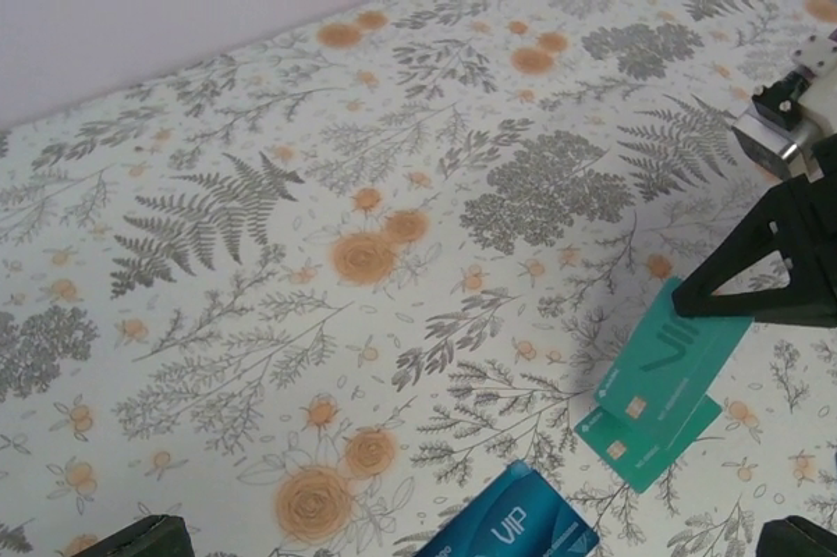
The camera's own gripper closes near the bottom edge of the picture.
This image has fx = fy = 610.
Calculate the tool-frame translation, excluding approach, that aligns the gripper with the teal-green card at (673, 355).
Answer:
In the gripper frame, pointing the fingers straight at the teal-green card at (673, 355) calls for a shift of 111 millimeters to the right and 82 millimeters down.
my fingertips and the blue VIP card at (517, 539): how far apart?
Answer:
The blue VIP card at (517, 539) is located 244 millimeters from the end effector's fingertips.
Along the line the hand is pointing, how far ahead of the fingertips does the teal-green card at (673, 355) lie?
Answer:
The teal-green card at (673, 355) lies ahead of the gripper tips, along the gripper axis, by 228 millimeters.
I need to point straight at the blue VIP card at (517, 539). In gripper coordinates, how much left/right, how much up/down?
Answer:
To center the blue VIP card at (517, 539) on the tool axis, the gripper moves 24 millimeters to the right and 167 millimeters down.
